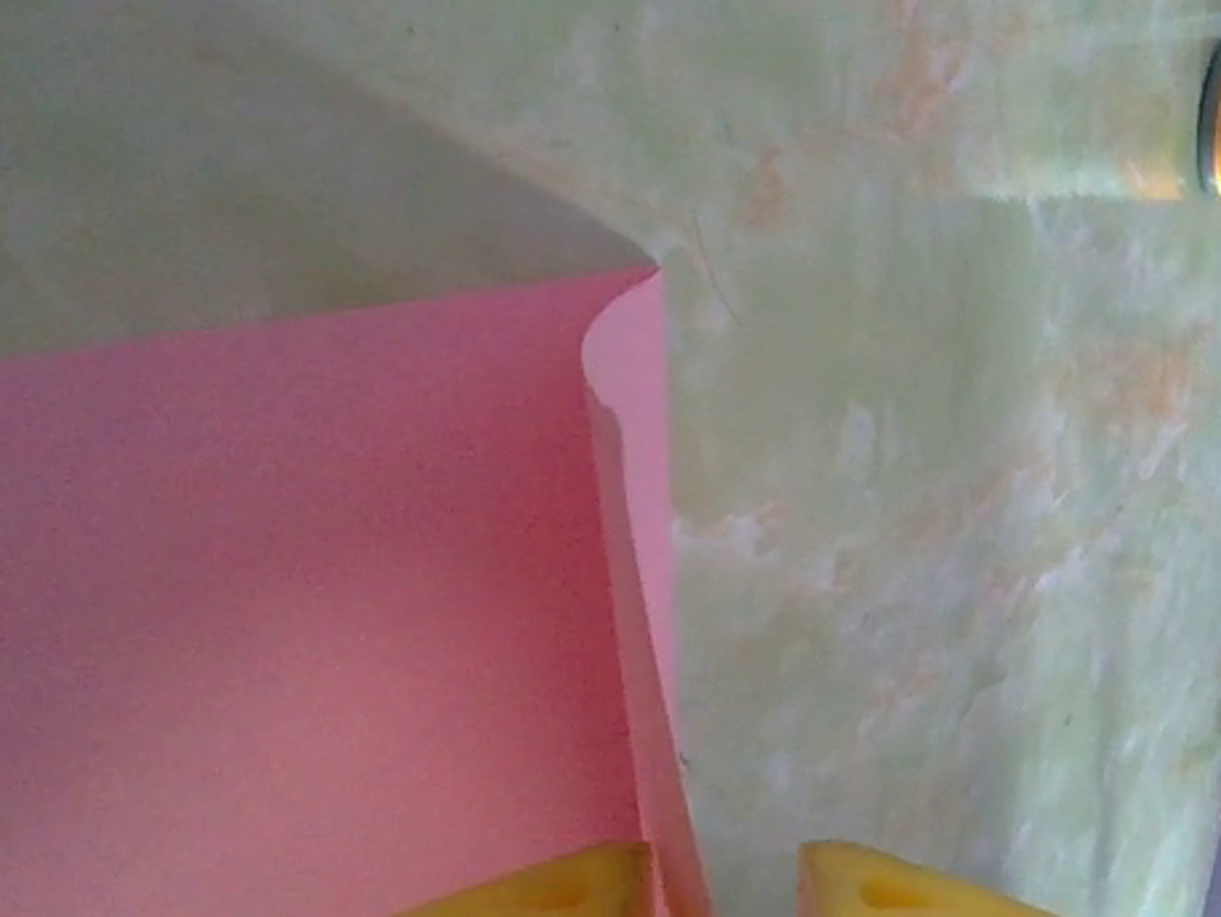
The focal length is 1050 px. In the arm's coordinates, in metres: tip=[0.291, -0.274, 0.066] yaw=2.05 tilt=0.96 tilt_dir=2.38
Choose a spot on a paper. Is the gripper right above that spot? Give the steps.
Paper: pixel (262, 611)
Going straight down, the gripper lands at: (394, 689)
Error right in the image: about -0.014 m
Error up in the image: about 0.014 m
Image right, in the arm's axes = (cos(yaw), sin(yaw)) = (cos(2.05), sin(2.05)) = (-0.461, 0.887)
Image up, in the arm's axes = (-sin(yaw), cos(yaw)) = (-0.887, -0.461)
Move = error right * image right + error up * image up = -0.014 * (-0.461, 0.887) + 0.014 * (-0.887, -0.461) = (-0.006, -0.019) m
Goal = tip + move = (0.291, -0.274) + (-0.006, -0.019) = (0.285, -0.293) m
Distance to move = sqrt((-0.006)^2 + (-0.019)^2) = 0.01992 m
Lined up (within 0.02 m)? 0.01992 < 0.02, so yes
